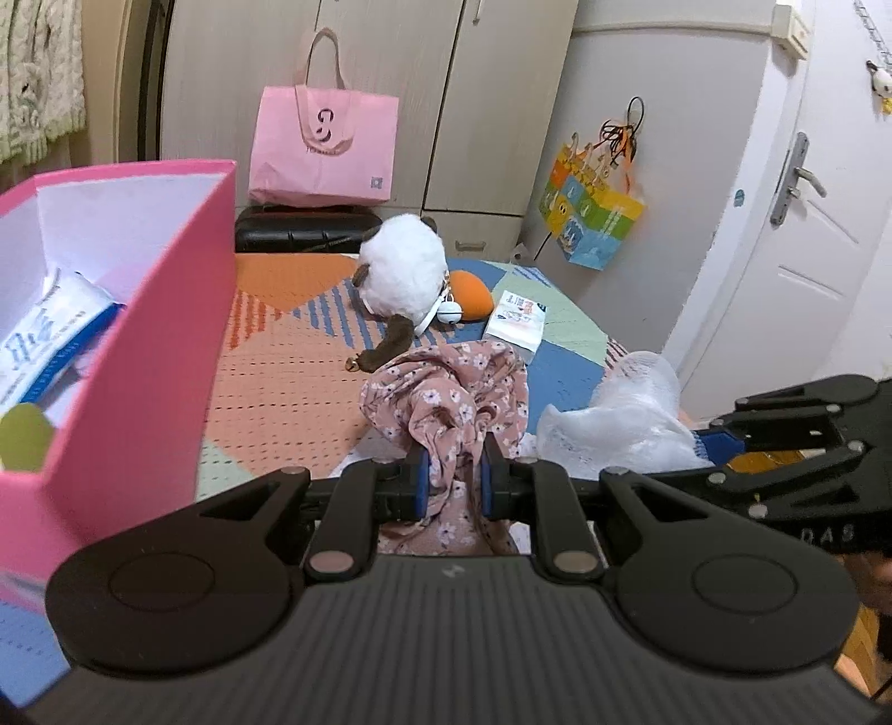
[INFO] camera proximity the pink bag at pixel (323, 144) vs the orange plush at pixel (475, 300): the orange plush
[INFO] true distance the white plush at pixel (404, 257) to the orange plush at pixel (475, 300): 6.8 centimeters
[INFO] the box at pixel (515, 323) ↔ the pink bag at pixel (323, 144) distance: 69.4 centimeters
